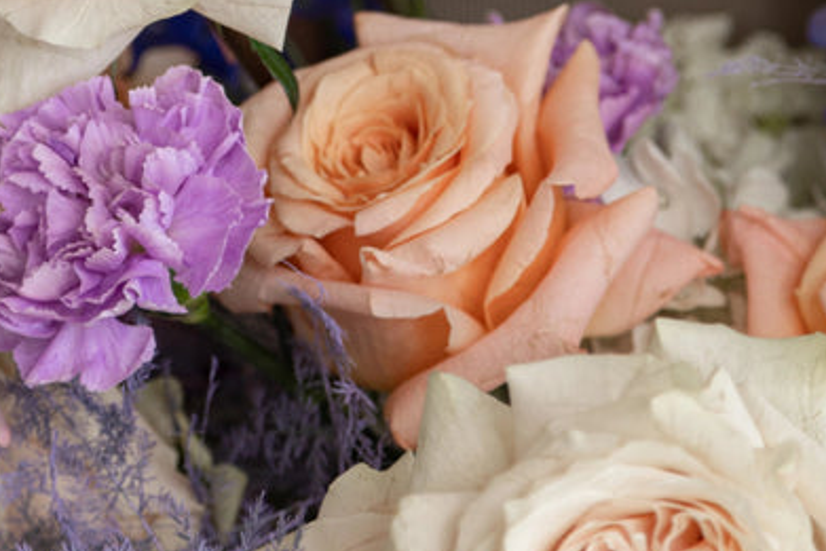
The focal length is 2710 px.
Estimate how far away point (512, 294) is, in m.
0.543
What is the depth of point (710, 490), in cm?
46.1
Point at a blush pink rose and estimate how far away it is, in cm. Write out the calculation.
Pixel: (453, 207)
Endpoints: (250, 144), (710, 271)
Apparent size = sqrt((710 - 250)^2 + (271 - 144)^2) = 477 px
Real size: about 9.6 cm
Depth = focal length * real size / apparent size = 2710 * 9.6 / 477 = 54.5 cm
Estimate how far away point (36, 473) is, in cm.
55.4
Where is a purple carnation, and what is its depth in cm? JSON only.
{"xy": [104, 224], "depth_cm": 50.4}
